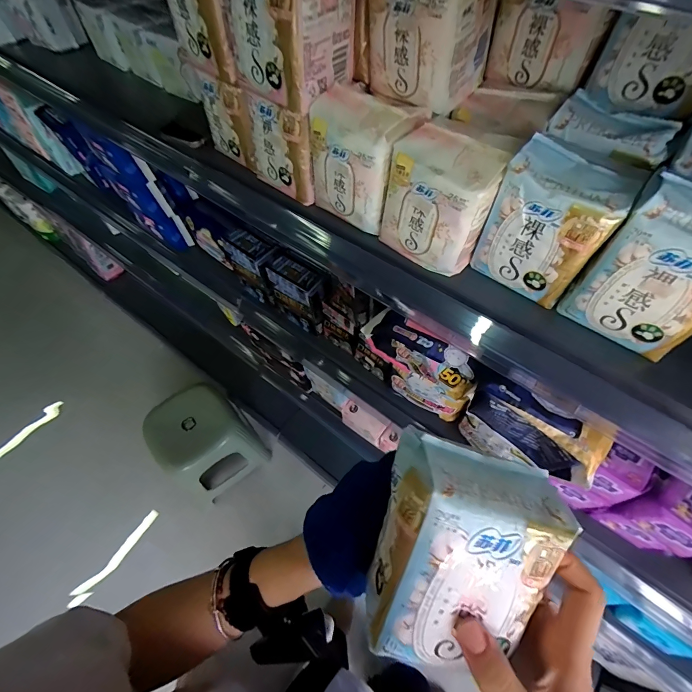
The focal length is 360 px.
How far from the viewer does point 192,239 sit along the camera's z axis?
0.842 meters

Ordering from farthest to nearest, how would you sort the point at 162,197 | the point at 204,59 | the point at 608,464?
1. the point at 162,197
2. the point at 608,464
3. the point at 204,59

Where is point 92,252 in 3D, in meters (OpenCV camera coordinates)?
(-1.196, -0.442, 1.694)

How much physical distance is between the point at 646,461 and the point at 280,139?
0.583 m

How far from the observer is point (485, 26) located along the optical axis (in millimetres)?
340

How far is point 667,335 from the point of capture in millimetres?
298

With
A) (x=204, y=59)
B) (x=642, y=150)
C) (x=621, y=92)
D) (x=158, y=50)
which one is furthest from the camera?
(x=158, y=50)

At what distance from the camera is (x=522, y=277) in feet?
1.159

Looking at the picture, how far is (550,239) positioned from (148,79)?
28.44 inches

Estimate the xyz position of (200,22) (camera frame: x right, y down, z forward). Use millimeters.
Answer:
(-148, -330, 367)

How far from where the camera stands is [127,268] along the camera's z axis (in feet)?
5.947

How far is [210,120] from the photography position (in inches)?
18.53

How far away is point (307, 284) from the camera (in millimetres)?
618

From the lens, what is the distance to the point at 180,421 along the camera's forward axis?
4.057ft

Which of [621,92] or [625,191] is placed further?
[621,92]

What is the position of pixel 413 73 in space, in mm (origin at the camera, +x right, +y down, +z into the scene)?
(66, -265, 351)

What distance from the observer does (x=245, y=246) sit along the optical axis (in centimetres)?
67.5

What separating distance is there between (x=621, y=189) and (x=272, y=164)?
35.5cm

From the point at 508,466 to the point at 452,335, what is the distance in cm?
22.2

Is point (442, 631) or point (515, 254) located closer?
point (442, 631)

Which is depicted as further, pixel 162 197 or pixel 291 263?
pixel 162 197

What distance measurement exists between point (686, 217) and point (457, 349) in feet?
0.755

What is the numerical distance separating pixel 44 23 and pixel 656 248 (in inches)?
40.37
